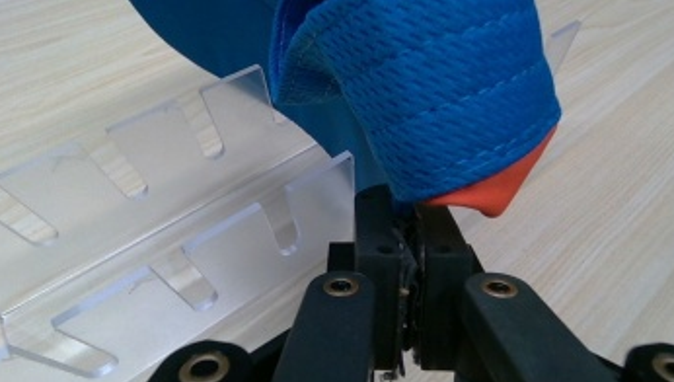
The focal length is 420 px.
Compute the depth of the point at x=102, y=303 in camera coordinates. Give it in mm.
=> 123mm
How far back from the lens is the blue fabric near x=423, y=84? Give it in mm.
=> 72mm
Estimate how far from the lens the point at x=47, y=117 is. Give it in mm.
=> 267mm
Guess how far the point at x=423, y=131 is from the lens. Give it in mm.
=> 75mm
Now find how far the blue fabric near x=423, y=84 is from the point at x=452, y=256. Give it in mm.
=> 32mm
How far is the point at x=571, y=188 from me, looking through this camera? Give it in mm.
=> 231mm
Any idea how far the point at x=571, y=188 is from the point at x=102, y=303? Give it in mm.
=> 229mm
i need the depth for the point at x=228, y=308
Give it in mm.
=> 179mm
